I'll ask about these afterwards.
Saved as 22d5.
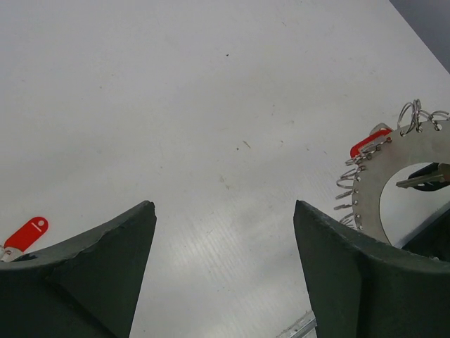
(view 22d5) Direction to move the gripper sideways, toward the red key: left.
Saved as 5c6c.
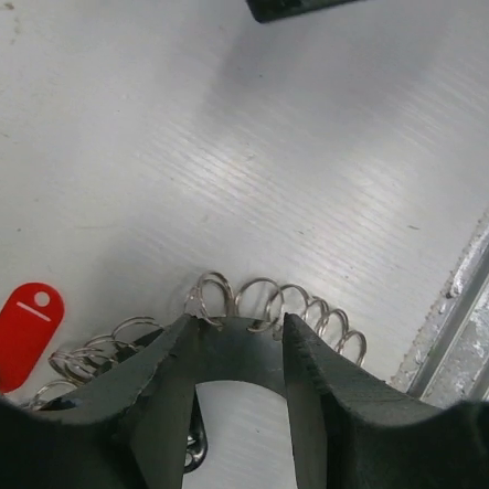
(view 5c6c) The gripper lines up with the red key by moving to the left.
